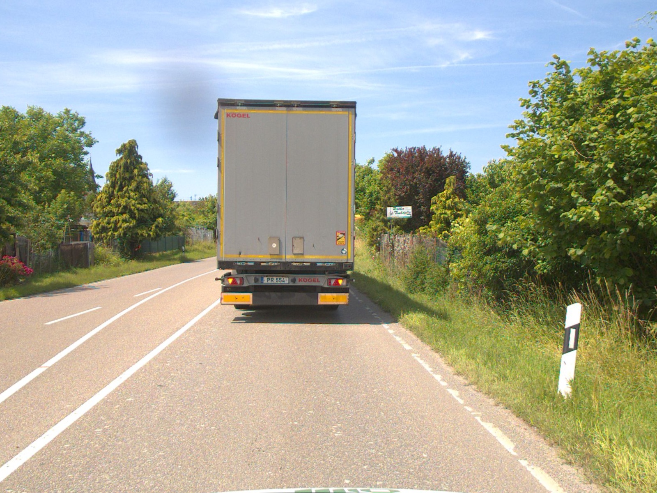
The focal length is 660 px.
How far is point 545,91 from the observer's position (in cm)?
978

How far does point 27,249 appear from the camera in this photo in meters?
27.6

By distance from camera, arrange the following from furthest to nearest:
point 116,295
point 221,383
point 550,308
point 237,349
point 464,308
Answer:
1. point 116,295
2. point 464,308
3. point 550,308
4. point 237,349
5. point 221,383

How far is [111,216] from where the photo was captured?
42367 mm

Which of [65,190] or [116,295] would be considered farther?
[65,190]

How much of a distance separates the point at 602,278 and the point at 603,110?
2.28 metres

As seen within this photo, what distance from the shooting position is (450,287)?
16571mm

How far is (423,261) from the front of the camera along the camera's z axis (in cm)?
1915

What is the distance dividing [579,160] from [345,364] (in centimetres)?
397

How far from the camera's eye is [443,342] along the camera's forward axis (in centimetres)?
942

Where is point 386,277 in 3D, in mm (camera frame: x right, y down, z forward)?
(2245, 1169, 25895)

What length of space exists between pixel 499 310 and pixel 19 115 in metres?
51.7

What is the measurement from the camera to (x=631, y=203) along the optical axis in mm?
8222

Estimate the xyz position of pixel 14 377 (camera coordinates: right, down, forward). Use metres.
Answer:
(-3.58, 1.42, 7.47)

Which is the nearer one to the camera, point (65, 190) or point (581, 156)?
point (581, 156)

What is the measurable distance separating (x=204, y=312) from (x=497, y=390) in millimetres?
8456

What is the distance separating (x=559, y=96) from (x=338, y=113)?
3.88 meters

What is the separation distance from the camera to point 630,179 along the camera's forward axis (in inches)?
346

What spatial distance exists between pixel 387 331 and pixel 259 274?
12.5 ft

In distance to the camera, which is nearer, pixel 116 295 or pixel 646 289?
pixel 646 289

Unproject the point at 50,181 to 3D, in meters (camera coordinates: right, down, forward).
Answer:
(-22.35, -4.94, 52.76)

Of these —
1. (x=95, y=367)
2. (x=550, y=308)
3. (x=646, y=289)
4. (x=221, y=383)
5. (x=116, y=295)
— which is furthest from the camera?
(x=116, y=295)

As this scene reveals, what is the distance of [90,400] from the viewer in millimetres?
6326
